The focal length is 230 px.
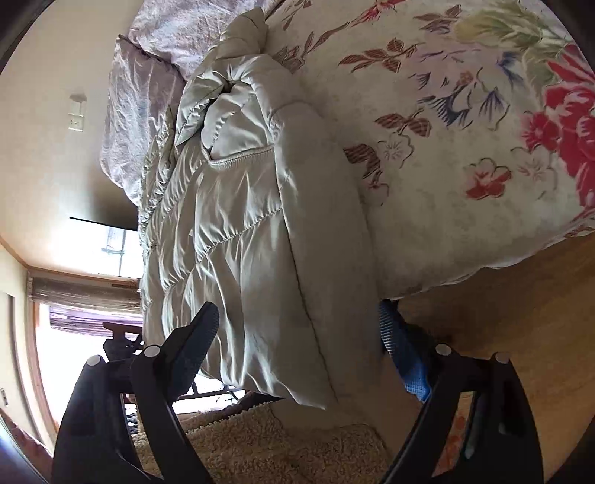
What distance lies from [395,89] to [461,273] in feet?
0.305

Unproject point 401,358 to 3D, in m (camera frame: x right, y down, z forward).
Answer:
(0.043, 0.047, 0.078)

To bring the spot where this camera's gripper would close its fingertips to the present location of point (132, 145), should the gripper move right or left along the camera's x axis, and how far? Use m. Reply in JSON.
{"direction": "left", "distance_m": 0.542}

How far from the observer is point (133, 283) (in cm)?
271.2

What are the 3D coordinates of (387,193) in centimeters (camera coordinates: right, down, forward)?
(4.0, -2.1, 9.3)

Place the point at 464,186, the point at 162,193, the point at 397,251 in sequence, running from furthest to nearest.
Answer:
the point at 162,193 > the point at 397,251 > the point at 464,186

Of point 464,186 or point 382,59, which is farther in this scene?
point 382,59

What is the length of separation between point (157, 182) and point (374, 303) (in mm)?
340

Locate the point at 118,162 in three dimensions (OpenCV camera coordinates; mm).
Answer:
(-658, -297, 620)

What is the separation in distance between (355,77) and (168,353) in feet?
0.533

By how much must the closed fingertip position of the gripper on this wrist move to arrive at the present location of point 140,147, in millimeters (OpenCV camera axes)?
(-499, -339, 433)

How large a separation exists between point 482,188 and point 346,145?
7.0cm

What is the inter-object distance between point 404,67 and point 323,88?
54 millimetres

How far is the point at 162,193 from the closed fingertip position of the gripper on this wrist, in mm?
284

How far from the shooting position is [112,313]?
2.427 metres

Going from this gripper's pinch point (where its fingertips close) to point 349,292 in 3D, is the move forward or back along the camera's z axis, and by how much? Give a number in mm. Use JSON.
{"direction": "back", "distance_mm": 41}

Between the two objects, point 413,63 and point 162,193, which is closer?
point 413,63

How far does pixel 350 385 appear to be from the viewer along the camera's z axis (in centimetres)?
8.3

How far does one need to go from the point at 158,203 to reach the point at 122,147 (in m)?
0.527

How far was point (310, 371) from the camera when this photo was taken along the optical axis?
85 mm

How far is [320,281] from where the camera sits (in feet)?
0.282

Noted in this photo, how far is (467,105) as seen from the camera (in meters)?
0.066

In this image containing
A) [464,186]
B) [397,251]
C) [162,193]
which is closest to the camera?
[464,186]

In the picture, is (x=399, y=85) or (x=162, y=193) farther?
(x=162, y=193)

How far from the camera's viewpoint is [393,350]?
0.276 feet

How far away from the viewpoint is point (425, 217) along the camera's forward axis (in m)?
0.082

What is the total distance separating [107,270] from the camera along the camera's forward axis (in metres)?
2.451
